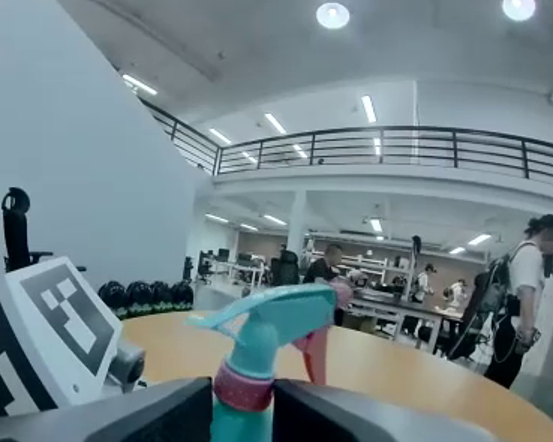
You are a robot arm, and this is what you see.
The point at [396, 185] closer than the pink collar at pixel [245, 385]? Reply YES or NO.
NO
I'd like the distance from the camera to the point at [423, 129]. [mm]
3901mm
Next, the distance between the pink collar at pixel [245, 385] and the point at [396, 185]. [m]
4.284m
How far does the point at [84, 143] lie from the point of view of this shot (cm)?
183.1cm
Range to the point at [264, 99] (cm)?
422.5cm
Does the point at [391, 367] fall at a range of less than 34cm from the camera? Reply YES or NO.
NO
